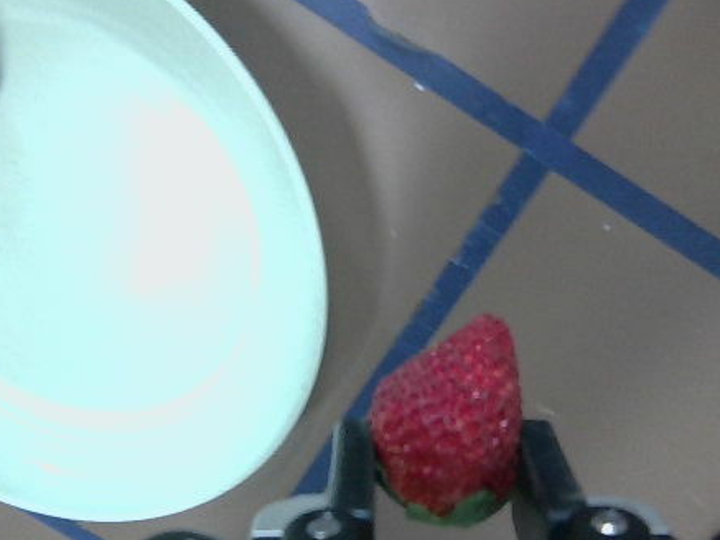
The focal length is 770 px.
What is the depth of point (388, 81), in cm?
22.5
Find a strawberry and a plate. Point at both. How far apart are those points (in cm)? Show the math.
Strawberry: at (445, 412), depth ~ 13.6 cm
Plate: at (89, 270), depth ~ 26.0 cm
Difference in the image plane ~ 11.4 cm
Depth difference = 26.0 - 13.6 = 12.4 cm
Straight-line distance = sqrt(difference in the image plane**2 + depth difference**2) = sqrt(11.4**2 + 12.4**2) = 16.8 cm
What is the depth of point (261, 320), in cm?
24.8
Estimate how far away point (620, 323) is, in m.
0.241
